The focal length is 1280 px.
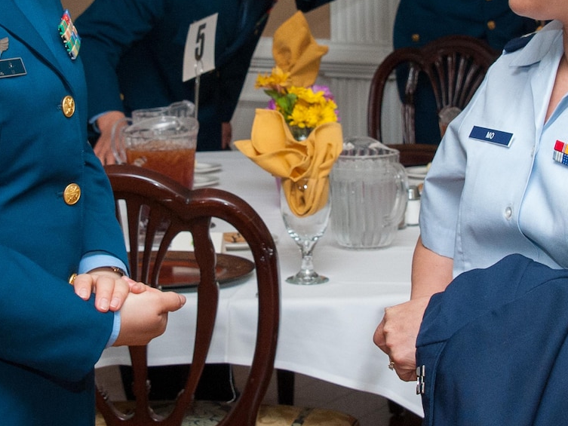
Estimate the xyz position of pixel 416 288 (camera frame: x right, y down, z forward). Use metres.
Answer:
(0.14, 0.08, 1.39)

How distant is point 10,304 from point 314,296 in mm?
876

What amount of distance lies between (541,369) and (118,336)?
0.40 m

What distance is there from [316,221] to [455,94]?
5.10ft

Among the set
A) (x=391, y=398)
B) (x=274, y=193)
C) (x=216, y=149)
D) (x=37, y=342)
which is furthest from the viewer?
(x=216, y=149)

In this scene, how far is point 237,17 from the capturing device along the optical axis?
325 centimetres

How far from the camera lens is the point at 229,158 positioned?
303 centimetres

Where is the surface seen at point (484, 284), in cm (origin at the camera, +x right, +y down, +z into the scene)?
(18, 7, 117)

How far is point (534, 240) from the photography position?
1242mm

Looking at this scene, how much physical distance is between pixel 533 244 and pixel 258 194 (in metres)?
1.32

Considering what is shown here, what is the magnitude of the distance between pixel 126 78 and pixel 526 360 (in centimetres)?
227

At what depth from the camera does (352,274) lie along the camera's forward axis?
6.79 feet

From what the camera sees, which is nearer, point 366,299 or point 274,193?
point 366,299

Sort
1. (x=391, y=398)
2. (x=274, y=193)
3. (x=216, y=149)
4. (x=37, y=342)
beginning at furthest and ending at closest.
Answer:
1. (x=216, y=149)
2. (x=274, y=193)
3. (x=391, y=398)
4. (x=37, y=342)

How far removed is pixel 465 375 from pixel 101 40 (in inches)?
81.8

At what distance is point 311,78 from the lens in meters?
2.53

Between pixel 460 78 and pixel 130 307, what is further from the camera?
pixel 460 78

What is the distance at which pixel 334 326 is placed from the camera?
1.95m

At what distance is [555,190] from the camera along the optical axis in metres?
1.22

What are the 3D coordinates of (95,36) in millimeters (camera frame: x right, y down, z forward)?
(-452, -423, 3054)

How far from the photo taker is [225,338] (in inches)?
76.2

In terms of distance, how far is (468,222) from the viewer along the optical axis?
131 centimetres

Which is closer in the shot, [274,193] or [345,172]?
[345,172]
